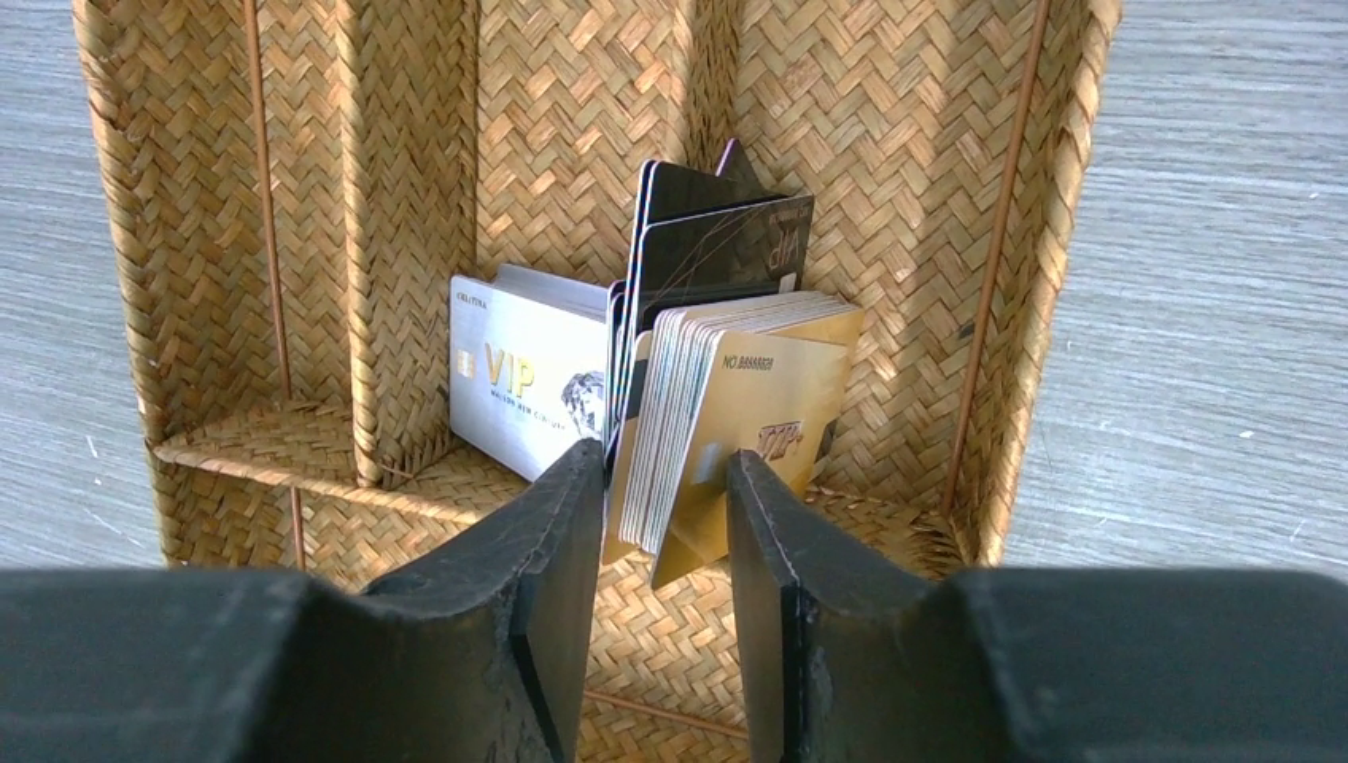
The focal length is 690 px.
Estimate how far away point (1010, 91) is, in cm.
18.2
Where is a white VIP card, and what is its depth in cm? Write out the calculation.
Pixel: (526, 348)
Opposite edges: (524, 475), (529, 299)
Size in the image = sqrt((529 - 524)^2 + (475 - 299)^2) = 176 px
Real size ≈ 5.2 cm
Depth = focal length * real size / size in the image = 690 * 5.2 / 176 = 20.4 cm
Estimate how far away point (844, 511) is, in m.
0.205
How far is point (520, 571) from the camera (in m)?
0.080
